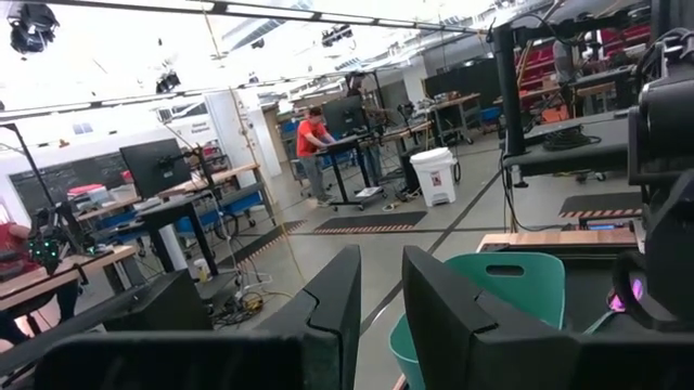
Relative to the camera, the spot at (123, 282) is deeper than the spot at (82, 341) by 2.66 meters.
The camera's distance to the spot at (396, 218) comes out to 3.99 meters.
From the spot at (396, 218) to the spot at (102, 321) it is 2.84 meters.
